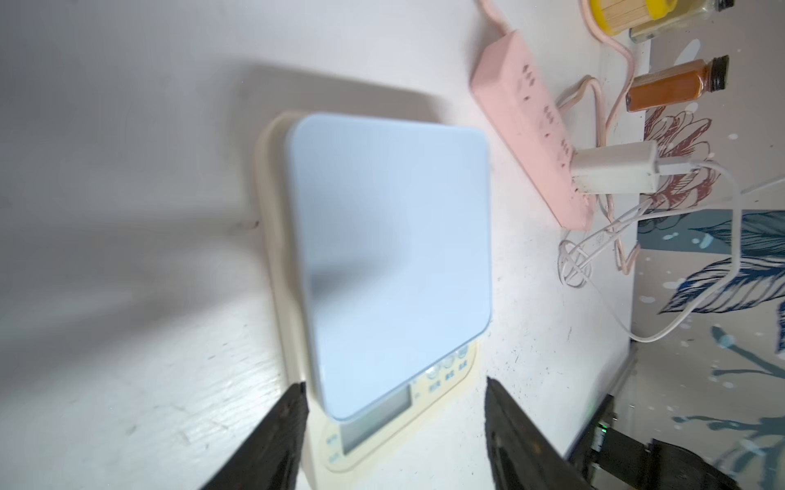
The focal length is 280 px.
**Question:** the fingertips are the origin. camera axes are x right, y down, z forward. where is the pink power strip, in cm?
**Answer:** (8.8, -14.6, 10.3)

